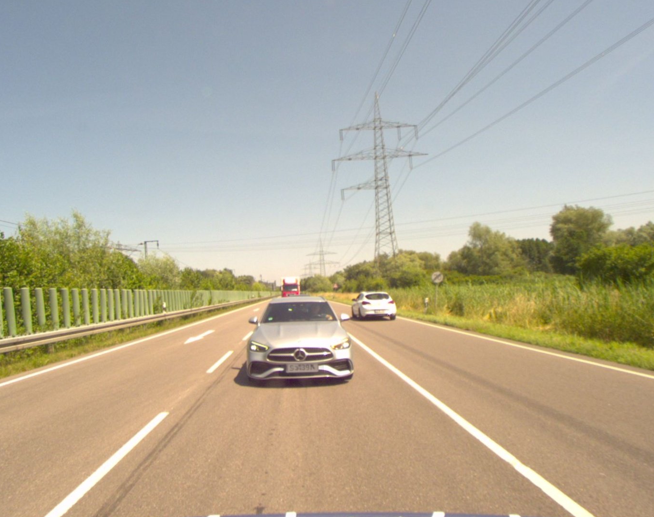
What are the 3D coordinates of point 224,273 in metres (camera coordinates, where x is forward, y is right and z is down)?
(67.68, -16.35, 2.53)

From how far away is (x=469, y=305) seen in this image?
21.8 metres

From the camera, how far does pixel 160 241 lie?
159 feet

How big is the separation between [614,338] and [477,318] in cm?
875

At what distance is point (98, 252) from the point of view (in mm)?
20896

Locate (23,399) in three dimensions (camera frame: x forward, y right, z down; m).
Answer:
(6.96, -5.26, 2.43)

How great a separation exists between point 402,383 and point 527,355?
4488 mm

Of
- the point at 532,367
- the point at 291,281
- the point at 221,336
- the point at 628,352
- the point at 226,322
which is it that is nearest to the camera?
the point at 532,367

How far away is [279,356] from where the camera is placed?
669cm

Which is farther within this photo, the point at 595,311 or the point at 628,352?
the point at 595,311

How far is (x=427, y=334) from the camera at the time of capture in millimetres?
15552

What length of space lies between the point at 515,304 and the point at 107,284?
1893 cm

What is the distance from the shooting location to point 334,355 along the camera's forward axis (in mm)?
7279

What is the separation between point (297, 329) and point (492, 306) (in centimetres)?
1569

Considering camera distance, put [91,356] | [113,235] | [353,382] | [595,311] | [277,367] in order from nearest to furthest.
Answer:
[277,367] < [353,382] < [91,356] < [595,311] < [113,235]

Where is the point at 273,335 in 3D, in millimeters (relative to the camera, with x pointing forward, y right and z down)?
(7656, -988, 1384)

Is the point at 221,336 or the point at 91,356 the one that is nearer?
the point at 91,356

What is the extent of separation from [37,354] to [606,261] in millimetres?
26126

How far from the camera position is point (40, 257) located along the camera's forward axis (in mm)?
15754

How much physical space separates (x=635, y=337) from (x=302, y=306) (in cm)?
802

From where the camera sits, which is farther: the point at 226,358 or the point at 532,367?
the point at 226,358

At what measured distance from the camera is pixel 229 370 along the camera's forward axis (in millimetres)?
9275

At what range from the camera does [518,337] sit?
1288 centimetres
